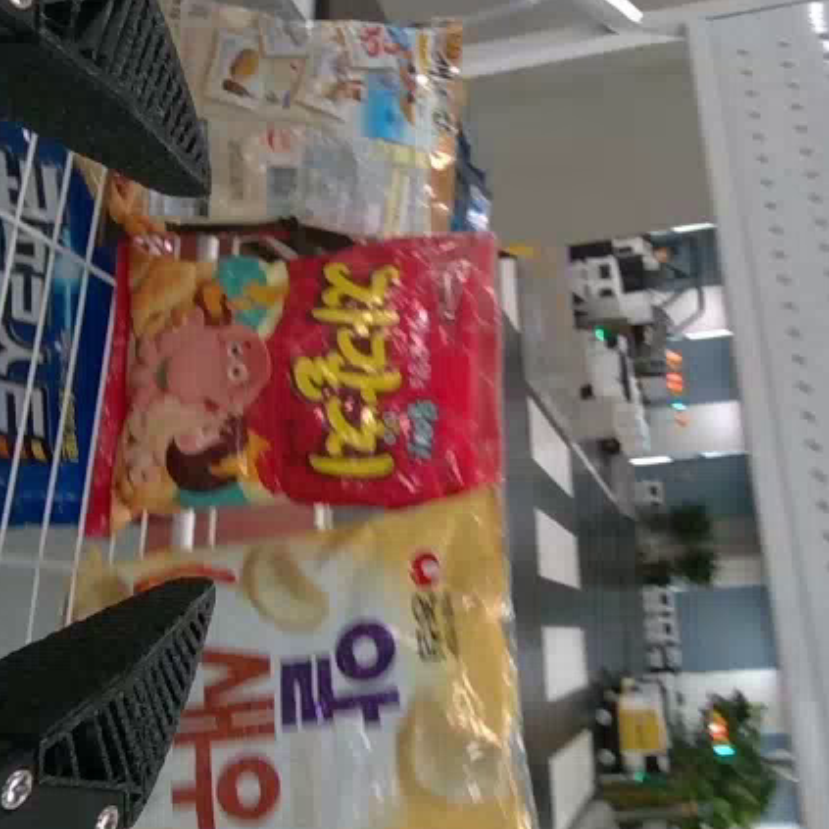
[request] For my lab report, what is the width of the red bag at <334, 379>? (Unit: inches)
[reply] 5.4 in
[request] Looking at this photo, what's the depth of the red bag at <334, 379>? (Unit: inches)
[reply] 16.2 in
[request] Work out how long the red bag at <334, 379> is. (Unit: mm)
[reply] 213 mm
